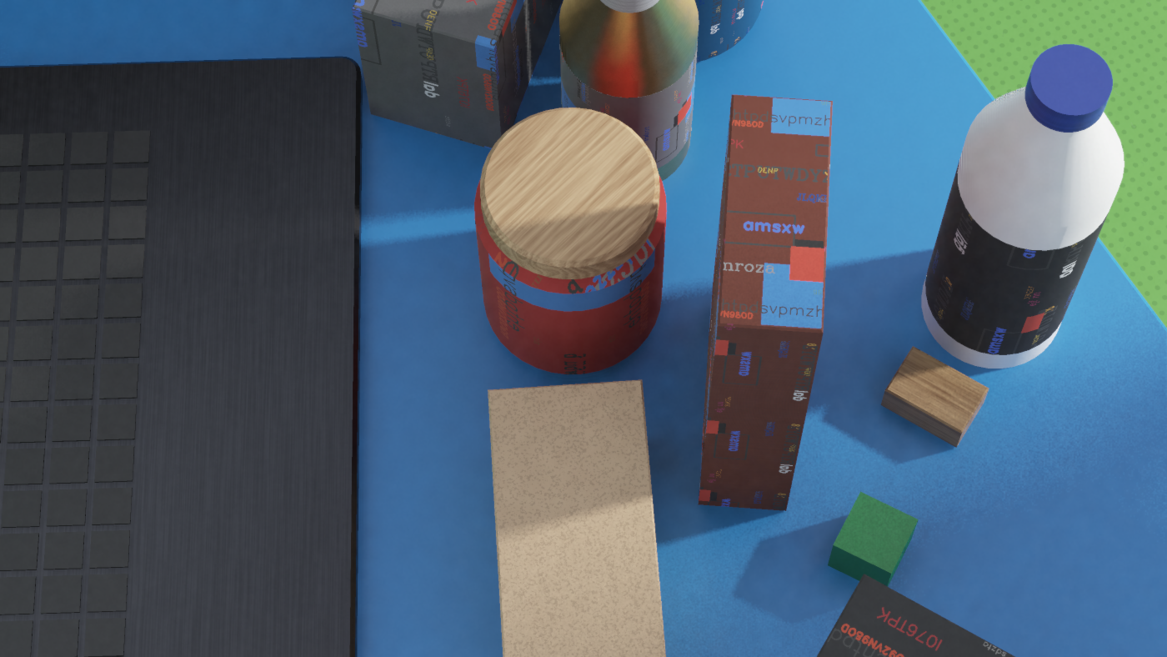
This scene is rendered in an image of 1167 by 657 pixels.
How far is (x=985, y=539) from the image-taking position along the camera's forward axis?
1.010m

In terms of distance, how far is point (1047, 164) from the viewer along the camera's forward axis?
0.898 m

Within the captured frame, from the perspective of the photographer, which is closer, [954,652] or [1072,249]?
[954,652]

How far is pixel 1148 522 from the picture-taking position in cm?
101.3

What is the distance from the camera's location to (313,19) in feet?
3.663

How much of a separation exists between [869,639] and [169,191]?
404 mm

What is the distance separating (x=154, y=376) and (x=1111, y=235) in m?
1.150

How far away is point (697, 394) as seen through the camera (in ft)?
3.405

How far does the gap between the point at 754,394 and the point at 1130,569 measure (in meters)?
0.208

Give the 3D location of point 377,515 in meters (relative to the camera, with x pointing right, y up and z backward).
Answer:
(-0.088, -0.079, -1.016)

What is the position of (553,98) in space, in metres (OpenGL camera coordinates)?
(-0.014, 0.105, -1.098)

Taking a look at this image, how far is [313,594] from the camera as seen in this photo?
990mm

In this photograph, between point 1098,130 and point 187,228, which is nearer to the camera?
point 1098,130

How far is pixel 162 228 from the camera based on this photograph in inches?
41.70

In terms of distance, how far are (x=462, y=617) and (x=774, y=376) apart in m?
0.195

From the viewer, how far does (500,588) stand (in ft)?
3.076

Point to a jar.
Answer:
[571, 240]

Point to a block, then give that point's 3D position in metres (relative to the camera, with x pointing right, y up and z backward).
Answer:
(934, 396), at (0.149, -0.029, -1.018)

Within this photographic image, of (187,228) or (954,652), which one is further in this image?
(187,228)
